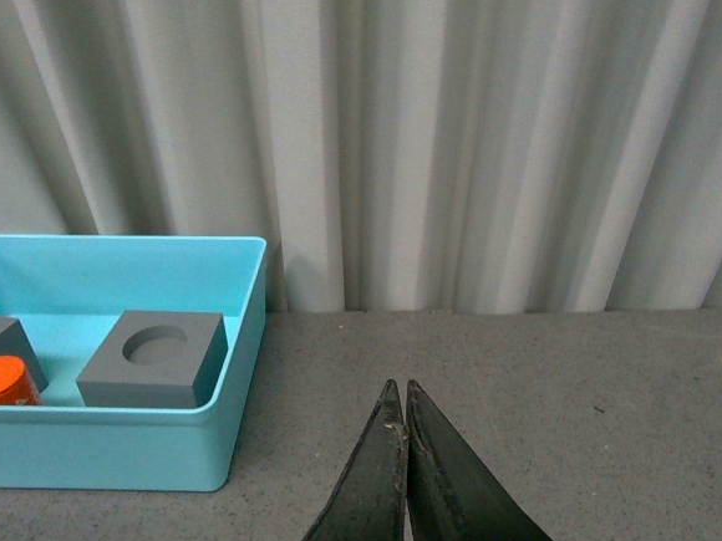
- Now find how far the spot at (305, 409) is from the spot at (0, 31). Give it in mm.
- About 436 mm
- If I drew a straight line from the spot at (375, 71) to the spot at (70, 182), how long would it be (mm)?
- About 336 mm
- Estimate how far from the lens the spot at (0, 31) is. Give it in mm.
- About 436 mm
